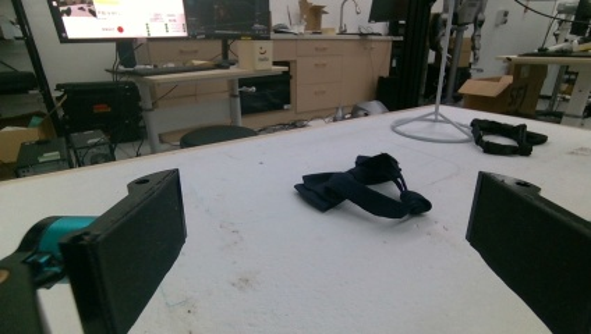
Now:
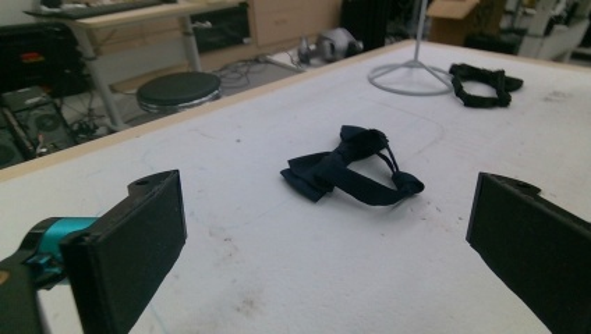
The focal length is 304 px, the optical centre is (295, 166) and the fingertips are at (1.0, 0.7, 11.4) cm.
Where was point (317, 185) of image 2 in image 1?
[327, 197]
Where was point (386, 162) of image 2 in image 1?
[396, 184]
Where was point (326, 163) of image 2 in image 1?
[337, 178]
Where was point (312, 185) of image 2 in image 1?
[323, 197]
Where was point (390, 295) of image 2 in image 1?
[385, 290]
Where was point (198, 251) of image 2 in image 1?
[206, 237]
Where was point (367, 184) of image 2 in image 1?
[374, 195]
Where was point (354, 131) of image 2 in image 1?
[368, 157]
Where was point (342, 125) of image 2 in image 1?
[357, 156]
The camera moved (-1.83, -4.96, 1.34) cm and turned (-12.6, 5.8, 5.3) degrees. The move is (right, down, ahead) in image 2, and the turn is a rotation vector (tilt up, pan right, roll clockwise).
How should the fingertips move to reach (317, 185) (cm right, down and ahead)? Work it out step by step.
Match in image 1: (327, 197)
Lens distortion: small
Without the rotation = (327, 197) rotated by (12.6, -5.8, -5.3) degrees = (296, 128)
Disparity in y = 128 - 185 = -57 px
Pixels from centre = 128 - 166 = -38 px
Depth = (focal length × move down - pixels from centre × move ahead) / disparity = (304 × (-4.96) - (-38) × 1.34) / (-57) = (-1507.84 - (-50.92)) / (-57) = -1456.92 / (-57) = 25.6 cm
Right of the camera = (x - centre x) × depth / focal length = (317 - 295) × 25.6 / 304 = 1.9 cm
Down from the camera = (y - centre y) × depth / focal length = (185 - 166) × 25.6 / 304 = 1.6 cm
Offset = (right, down, depth) - fingertips = (1.9, 1.6, 25.6) - (1.0, 0.7, 11.4) = (0.9, 0.9, 14.2) cm
Between the fingers? no
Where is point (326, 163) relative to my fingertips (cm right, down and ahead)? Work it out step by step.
Match in image 1: (337, 178)
Lens distortion: small
Without the rotation = (337, 178) rotated by (12.6, -5.8, -5.3) degrees = (304, 108)
Disparity in y = 108 - 163 = -55 px
Pixels from centre = 108 - 166 = -58 px
Depth = (focal length × move down - pixels from centre × move ahead) / disparity = (304 × (-4.96) - (-58) × 1.34) / (-55) = (-1507.84 - (-77.72)) / (-55) = -1430.12 / (-55) = 26.0 cm
Right of the camera = (x - centre x) × depth / focal length = (326 - 295) × 26.0 / 304 = 2.7 cm
Down from the camera = (y - centre y) × depth / focal length = (163 - 166) × 26.0 / 304 = -0.3 cm
Offset = (right, down, depth) - fingertips = (2.7, -0.3, 26.0) - (1.0, 0.7, 11.4) = (1.7, -1.0, 14.6) cm
Between the fingers? no
